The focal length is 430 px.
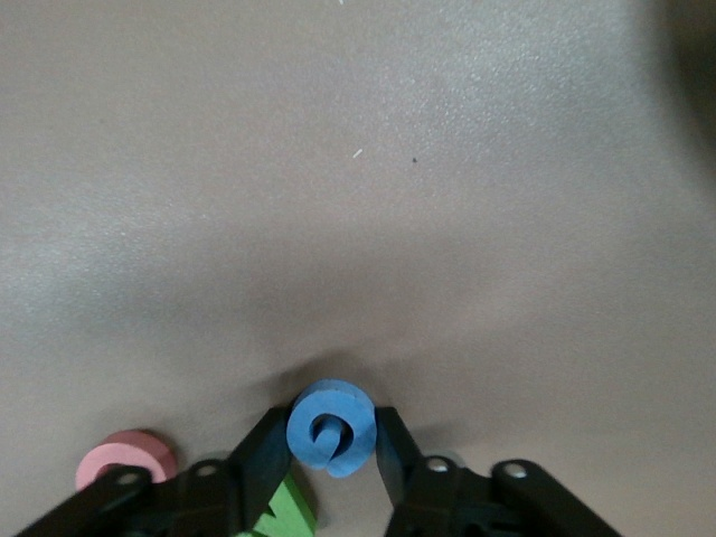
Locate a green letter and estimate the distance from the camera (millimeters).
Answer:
(285, 511), 152 millimeters

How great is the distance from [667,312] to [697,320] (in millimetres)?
11

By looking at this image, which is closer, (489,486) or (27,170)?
(489,486)

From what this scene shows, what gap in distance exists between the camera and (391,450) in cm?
12.8

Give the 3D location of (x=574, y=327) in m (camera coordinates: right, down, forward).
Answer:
(0.072, 0.019, 0.146)

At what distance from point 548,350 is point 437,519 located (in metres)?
0.080

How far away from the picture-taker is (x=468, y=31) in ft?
0.427

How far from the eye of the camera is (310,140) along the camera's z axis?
13.6cm

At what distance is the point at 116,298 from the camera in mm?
146

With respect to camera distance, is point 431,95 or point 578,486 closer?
point 431,95

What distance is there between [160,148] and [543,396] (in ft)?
0.502

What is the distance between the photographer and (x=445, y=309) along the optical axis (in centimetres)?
14.5

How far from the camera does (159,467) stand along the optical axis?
15.0 cm

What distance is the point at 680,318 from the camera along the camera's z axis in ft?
0.476

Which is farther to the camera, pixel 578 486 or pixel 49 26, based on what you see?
pixel 578 486

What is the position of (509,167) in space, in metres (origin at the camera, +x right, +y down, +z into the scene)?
(0.047, -0.033, 0.137)

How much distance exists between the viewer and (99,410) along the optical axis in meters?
0.154

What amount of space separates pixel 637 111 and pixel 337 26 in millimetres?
96

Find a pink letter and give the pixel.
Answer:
(128, 460)

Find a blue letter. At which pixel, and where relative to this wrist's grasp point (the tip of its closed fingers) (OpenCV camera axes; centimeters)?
[330, 429], offset (0.1, -0.7, -1.9)
